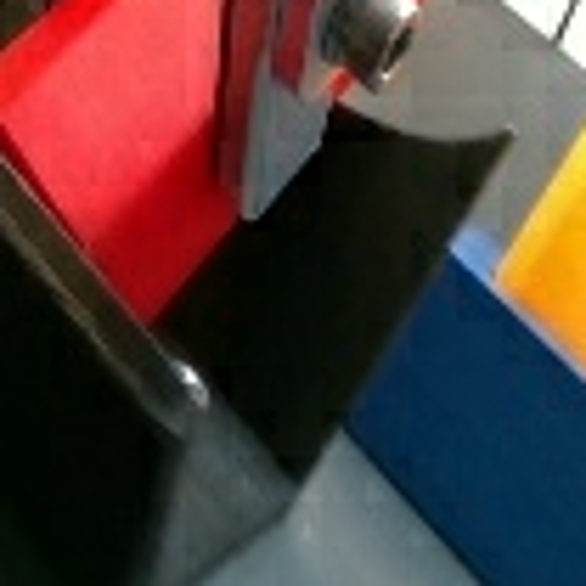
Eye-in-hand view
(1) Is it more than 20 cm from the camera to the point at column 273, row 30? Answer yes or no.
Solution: No.
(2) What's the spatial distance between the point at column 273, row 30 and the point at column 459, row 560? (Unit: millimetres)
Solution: They're about 170 mm apart.
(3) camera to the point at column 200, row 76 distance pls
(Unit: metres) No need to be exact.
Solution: 0.13 m, roughly.
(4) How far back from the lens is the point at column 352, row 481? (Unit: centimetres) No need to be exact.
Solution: Approximately 24 cm.
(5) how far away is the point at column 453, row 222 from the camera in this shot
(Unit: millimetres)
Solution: Maybe 178 mm.
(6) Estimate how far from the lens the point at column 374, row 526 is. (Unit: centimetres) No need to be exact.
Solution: Depth: 23 cm.
